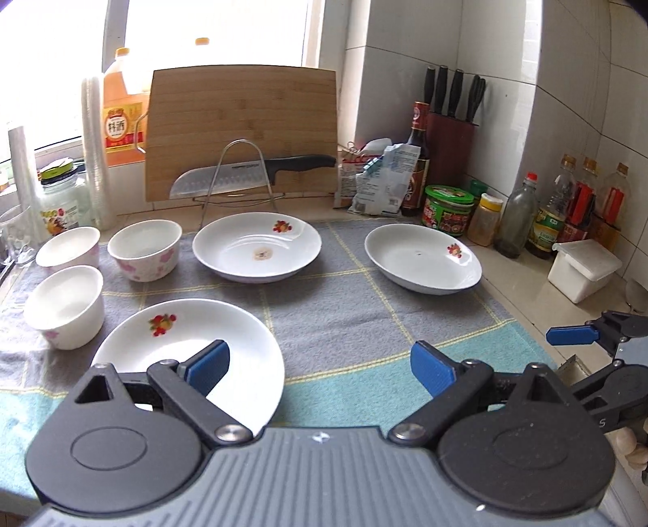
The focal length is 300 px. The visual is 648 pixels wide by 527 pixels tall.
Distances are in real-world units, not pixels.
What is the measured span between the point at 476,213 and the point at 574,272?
0.234 meters

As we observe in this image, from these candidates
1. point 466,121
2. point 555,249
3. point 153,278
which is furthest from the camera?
point 466,121

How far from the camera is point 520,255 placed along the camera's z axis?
1.767 ft

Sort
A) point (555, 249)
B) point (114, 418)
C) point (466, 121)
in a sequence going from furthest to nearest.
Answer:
point (466, 121), point (555, 249), point (114, 418)

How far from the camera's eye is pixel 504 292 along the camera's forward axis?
0.419m

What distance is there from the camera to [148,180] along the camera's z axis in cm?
43.9

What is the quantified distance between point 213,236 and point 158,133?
21.9 centimetres

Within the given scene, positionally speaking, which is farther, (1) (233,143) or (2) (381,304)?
(1) (233,143)

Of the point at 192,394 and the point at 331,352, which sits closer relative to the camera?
the point at 192,394

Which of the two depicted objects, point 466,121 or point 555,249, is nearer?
point 555,249

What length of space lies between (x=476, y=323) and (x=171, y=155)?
21.14 inches

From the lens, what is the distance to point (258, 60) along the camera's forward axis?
23.48 inches

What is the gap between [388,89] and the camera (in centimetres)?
56.3

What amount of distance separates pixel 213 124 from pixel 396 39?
1.420ft

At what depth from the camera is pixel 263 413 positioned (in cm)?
20.6

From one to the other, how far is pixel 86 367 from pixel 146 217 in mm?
374

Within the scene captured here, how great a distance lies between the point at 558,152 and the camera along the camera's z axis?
0.473 meters

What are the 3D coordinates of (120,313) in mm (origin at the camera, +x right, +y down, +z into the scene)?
(-239, 50, 301)

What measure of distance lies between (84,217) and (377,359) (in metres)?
0.550

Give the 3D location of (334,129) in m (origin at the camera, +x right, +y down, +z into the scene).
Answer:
(0.027, -0.267, 0.525)

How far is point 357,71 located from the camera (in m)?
0.543

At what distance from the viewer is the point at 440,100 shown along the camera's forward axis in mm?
562

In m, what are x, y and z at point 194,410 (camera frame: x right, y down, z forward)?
(-0.031, 0.034, 0.064)
